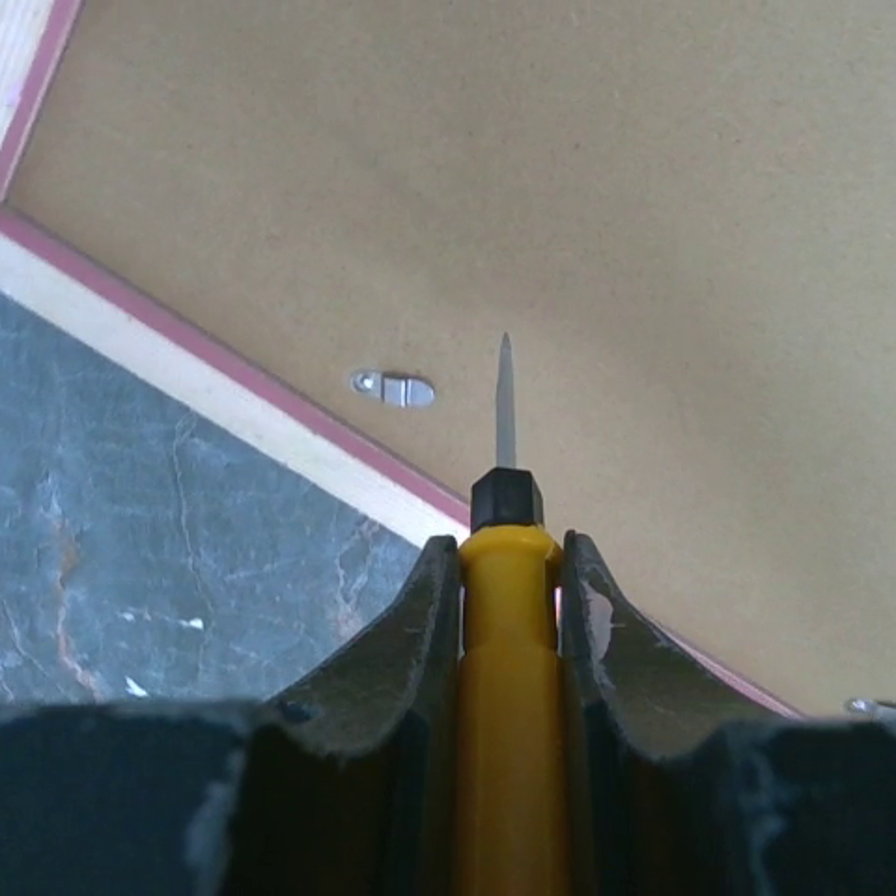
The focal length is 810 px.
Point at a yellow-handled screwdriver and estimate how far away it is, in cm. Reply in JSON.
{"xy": [514, 844], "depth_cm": 8.8}
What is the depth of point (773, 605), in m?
0.26
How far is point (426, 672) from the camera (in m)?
0.09
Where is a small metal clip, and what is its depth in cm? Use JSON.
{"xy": [404, 391], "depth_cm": 22.4}
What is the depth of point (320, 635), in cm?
28.8
